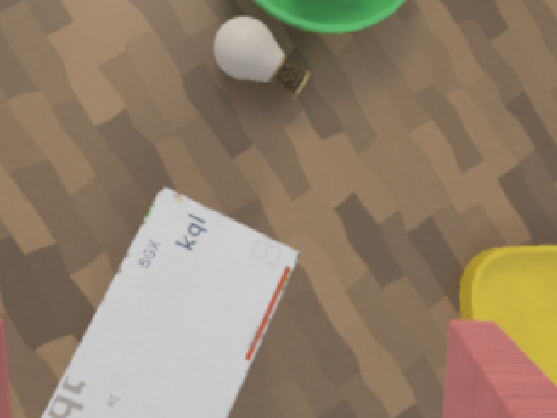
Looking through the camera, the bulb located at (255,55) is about 24.1 cm away.
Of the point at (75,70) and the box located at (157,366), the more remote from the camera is the point at (75,70).
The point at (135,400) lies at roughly 15.0 cm from the camera.
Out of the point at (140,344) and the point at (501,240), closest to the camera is the point at (140,344).
